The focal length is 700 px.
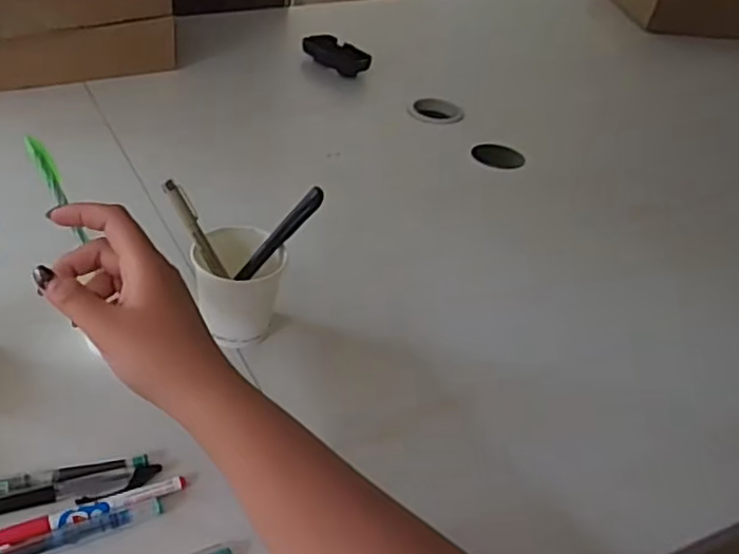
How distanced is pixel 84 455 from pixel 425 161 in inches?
23.85

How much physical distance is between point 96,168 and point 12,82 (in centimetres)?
20.9

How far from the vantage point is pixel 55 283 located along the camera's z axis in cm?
34.9

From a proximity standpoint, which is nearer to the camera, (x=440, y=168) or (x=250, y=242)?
(x=250, y=242)

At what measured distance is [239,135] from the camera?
965mm

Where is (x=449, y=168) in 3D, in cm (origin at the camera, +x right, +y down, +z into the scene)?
(9.1, -13.7, 91.0)

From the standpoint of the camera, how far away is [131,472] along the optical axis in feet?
1.353

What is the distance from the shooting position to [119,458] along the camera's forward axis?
0.421 meters

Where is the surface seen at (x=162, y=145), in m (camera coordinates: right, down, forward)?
(-0.284, -0.179, 0.909)

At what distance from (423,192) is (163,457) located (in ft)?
1.861

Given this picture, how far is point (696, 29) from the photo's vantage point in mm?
1260

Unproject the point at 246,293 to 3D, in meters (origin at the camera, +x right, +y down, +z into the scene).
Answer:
(-0.095, 0.012, 0.513)

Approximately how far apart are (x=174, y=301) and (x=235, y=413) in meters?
0.069

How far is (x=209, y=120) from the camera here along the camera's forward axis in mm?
936

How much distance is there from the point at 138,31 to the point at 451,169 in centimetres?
43.5

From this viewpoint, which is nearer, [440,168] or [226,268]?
[226,268]

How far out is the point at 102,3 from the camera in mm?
811

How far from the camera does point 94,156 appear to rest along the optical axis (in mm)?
714

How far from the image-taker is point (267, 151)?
0.974m

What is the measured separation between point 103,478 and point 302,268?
1.243 ft
